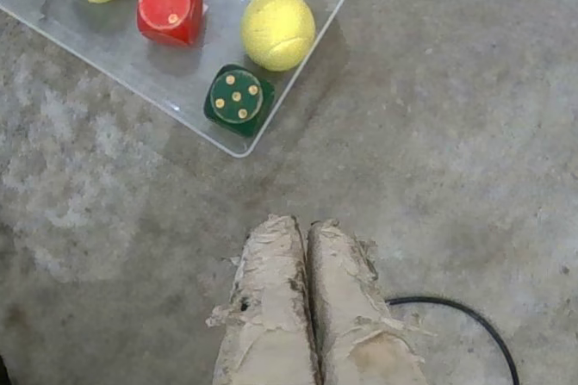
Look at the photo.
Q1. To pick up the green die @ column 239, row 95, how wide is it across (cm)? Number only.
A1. 5.7

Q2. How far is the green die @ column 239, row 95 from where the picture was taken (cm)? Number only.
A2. 48.9

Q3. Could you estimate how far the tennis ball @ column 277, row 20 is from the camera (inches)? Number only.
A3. 18.6

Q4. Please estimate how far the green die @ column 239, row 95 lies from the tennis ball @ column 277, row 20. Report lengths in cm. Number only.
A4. 7.0

